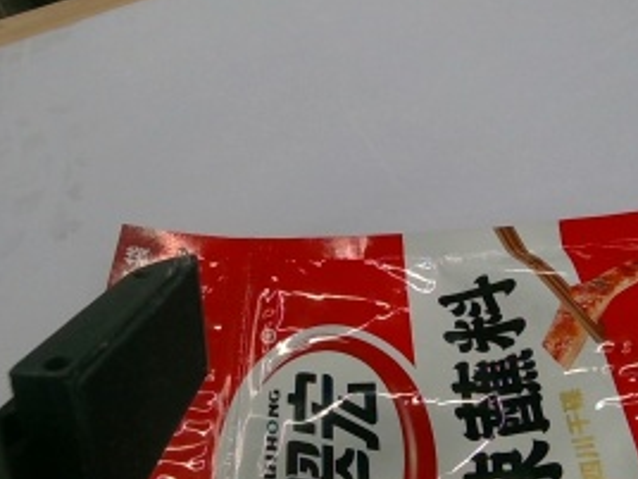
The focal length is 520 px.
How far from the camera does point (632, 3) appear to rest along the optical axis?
0.296m

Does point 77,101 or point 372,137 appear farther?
point 77,101

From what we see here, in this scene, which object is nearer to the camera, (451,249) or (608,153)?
(451,249)

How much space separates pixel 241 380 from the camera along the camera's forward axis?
0.167 meters

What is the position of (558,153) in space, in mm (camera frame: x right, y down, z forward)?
(108, -39, 224)

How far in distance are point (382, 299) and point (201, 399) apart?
0.222 ft

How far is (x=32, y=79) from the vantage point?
0.313 metres

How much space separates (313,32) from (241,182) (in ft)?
0.423

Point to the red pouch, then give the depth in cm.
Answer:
(439, 380), 16.0 cm

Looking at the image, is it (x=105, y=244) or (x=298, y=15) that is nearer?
(x=105, y=244)

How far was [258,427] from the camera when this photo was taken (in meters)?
0.158

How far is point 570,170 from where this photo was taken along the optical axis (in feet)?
0.710

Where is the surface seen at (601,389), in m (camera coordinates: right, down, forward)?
(0.082, 0.044, 0.142)

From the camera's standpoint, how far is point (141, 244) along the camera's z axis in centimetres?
19.0

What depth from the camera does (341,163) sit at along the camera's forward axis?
237mm

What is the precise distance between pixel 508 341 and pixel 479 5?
0.236 metres

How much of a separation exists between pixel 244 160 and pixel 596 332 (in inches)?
6.56

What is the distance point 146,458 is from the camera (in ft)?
0.252
